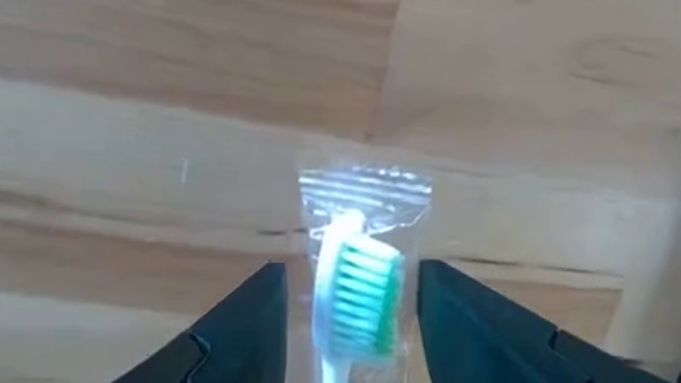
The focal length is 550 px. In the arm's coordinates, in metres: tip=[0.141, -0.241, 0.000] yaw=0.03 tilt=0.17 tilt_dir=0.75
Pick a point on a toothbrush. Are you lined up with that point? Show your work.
Toothbrush: at (359, 263)
Going straight down, the gripper lands at: (353, 264)
Gap right in the picture ≈ 0.002 m
Gap up in the picture ≈ 0.000 m
Picture right, in the arm's axes = (cos(yaw), sin(yaw)) = (cos(0.03), sin(0.03)) = (1.000, 0.030)
Picture up, in the arm's axes = (-sin(yaw), cos(yaw)) = (-0.030, 1.000)
Move = gap right * picture right + gap up * picture up = 0.002 * (1.000, 0.030) + 0.000 * (-0.030, 1.000) = (0.002, 0.000) m
Target = tip + move = (0.141, -0.241) + (0.002, 0.000) = (0.143, -0.241) m
Distance to move = sqrt(0.002^2 + 0.000^2) = 0.002 m
Lined up (within 0.02 m)? 0.002 < 0.02, so yes
